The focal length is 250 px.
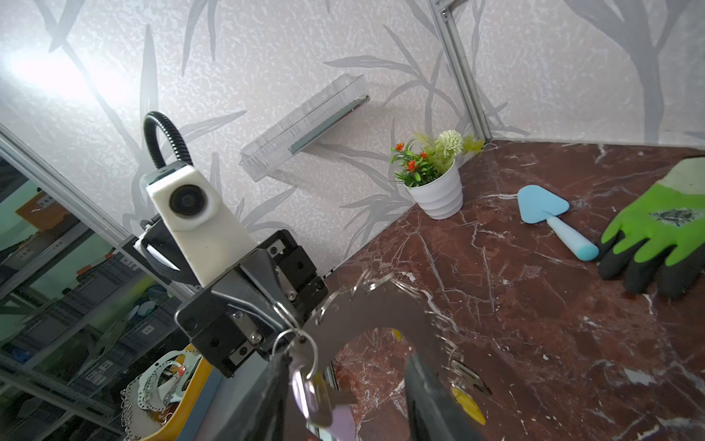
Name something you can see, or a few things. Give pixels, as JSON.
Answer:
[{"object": "lilac key", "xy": [340, 416]}, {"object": "keyring", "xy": [381, 309]}]

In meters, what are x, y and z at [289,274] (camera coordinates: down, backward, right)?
(0.044, -0.224, -0.048)

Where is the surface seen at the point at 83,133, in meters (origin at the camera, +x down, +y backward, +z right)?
(-0.196, -0.583, -0.610)

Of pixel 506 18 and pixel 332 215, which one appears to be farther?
pixel 332 215

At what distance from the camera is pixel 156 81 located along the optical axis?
0.589 meters

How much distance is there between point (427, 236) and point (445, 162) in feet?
0.568

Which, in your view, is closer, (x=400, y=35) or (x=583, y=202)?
(x=583, y=202)

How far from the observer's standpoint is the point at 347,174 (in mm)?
773

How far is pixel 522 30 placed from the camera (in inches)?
21.64

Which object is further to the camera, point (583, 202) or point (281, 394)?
point (583, 202)

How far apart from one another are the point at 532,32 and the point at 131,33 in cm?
88.3

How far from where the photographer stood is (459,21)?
2.177 feet

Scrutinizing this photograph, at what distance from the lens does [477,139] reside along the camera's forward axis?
826 millimetres

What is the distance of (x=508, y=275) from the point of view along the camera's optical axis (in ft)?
1.408

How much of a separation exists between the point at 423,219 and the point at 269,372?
653 mm

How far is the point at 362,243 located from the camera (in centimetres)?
85.8

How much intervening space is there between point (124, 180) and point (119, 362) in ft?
6.860

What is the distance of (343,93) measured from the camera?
59.1 cm
